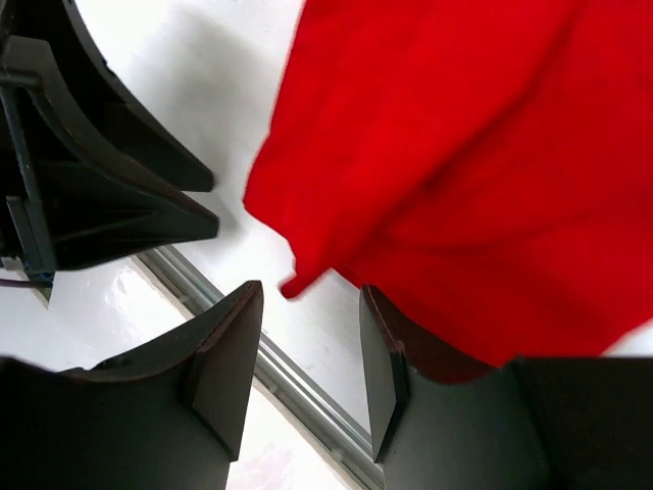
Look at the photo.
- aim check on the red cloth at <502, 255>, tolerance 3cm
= no
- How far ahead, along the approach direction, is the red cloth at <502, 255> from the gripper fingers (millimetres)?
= 26
